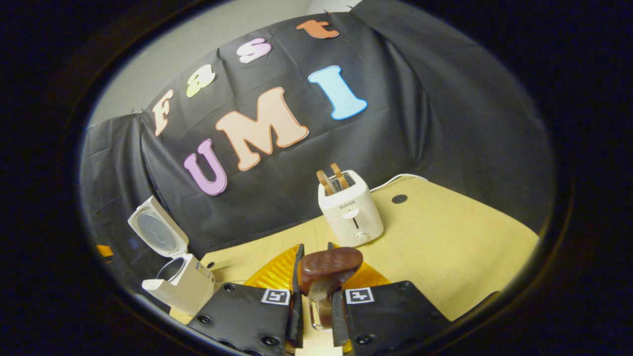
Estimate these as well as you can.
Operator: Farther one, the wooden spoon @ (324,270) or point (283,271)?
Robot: point (283,271)
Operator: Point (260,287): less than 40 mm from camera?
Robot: no
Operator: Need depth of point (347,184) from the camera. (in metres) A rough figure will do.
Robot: 0.42
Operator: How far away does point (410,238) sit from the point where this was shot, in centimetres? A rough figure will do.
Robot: 32
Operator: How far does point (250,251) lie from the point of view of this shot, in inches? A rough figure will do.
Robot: 23
